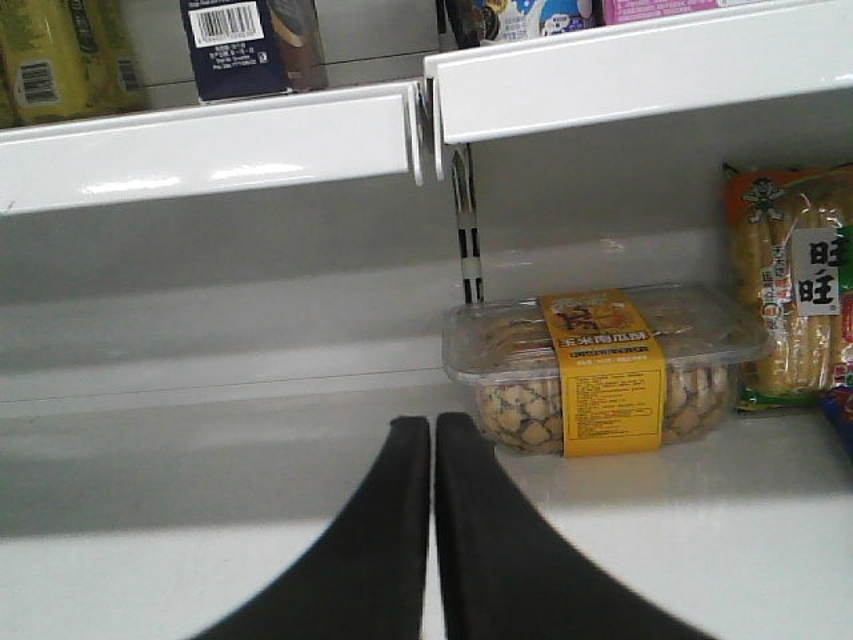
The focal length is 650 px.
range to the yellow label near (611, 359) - 468 mm
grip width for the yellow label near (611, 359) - 72 mm
